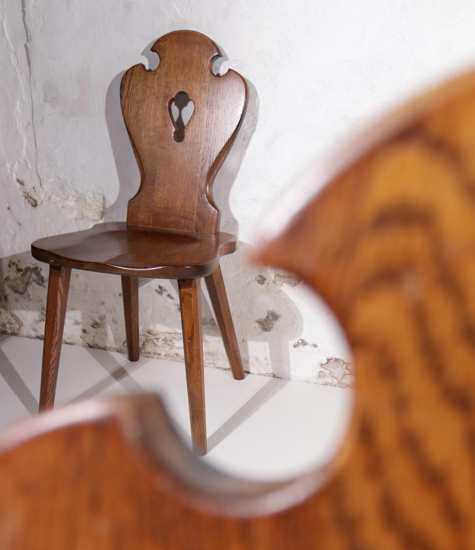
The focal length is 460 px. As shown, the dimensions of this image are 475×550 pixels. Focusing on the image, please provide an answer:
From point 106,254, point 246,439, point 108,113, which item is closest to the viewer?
point 106,254

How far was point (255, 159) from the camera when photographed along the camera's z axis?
5.09 feet

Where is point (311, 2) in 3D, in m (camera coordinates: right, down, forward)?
(0.22, -0.82, 1.39)

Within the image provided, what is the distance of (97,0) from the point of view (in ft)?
5.11

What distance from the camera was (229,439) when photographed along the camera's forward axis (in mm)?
1367

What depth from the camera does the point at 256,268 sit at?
5.40ft

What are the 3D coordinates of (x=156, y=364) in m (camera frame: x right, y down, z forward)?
(-0.32, 0.35, 1.80)

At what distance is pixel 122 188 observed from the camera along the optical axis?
1.71 meters

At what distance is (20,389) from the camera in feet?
5.26

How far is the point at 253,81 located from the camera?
1494mm

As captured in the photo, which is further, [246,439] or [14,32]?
[14,32]

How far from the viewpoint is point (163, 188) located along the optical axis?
4.95 ft

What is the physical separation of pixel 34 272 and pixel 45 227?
214 millimetres

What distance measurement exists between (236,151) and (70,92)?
66 cm

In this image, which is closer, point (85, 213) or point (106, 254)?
point (106, 254)

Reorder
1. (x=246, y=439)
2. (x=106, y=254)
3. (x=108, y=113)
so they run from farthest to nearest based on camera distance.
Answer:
(x=108, y=113)
(x=246, y=439)
(x=106, y=254)

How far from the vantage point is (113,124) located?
1658mm

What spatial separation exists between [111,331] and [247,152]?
0.92m

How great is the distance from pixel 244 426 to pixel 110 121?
3.79ft

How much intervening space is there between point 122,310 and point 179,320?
0.26 meters

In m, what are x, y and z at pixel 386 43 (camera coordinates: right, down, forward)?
(0.44, -0.68, 1.36)

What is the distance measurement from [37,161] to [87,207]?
26cm

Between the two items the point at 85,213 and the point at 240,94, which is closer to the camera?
the point at 240,94
